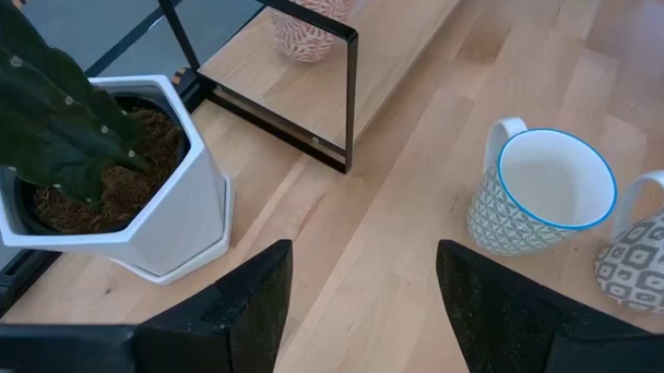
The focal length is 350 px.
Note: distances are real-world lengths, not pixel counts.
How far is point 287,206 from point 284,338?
0.13 meters

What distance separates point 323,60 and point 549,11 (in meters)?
0.35

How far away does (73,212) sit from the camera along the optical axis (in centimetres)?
23.4

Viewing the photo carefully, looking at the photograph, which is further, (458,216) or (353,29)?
(458,216)

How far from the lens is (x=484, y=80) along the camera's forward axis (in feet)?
1.46

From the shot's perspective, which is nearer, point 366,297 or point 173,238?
point 173,238

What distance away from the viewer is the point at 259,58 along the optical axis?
0.40 m

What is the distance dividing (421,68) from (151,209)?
0.37 m

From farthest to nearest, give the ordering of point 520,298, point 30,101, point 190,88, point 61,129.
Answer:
point 190,88, point 61,129, point 30,101, point 520,298

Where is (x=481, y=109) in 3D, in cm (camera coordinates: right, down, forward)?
(17.8, -9.2, 42.4)

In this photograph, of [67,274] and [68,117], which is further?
[67,274]

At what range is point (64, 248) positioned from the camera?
21.9 cm

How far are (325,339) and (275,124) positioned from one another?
0.22 m

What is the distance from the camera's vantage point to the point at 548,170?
0.969 feet

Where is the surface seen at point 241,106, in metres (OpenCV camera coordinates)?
(-0.102, -0.091, 0.399)

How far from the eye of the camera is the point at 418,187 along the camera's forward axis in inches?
14.83

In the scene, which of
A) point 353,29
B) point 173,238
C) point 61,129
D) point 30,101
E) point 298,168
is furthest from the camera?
point 298,168

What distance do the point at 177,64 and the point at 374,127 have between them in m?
1.50

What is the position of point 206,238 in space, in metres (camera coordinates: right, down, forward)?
(-0.110, 0.046, 0.310)

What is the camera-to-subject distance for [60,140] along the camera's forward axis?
0.646 feet

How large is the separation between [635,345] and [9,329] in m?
0.07

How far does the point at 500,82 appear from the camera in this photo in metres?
0.44

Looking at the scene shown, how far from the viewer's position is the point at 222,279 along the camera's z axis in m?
0.08
